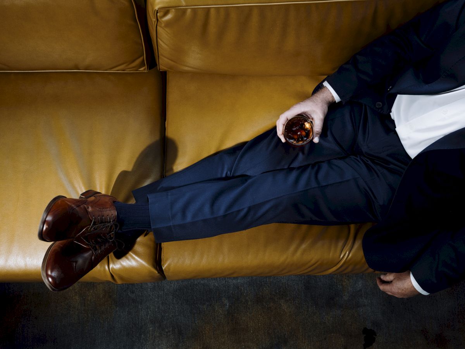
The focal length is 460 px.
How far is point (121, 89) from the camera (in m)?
1.619
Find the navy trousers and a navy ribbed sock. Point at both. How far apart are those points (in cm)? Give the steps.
Navy trousers: pixel (285, 180), depth ≈ 143.2 cm
Navy ribbed sock: pixel (132, 216), depth ≈ 146.5 cm
Gap in the image plane ≈ 49.4 cm
Depth gap = 146.5 - 143.2 = 3.3 cm
Distance = √(gap in the image plane² + depth gap²) = √(49.4² + 3.3²) = 49.5 cm
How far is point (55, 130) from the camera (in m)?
1.564
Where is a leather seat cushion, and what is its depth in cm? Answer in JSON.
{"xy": [228, 129], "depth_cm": 159.8}
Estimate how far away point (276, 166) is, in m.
1.483
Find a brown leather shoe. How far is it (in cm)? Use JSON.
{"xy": [76, 256], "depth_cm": 141.7}
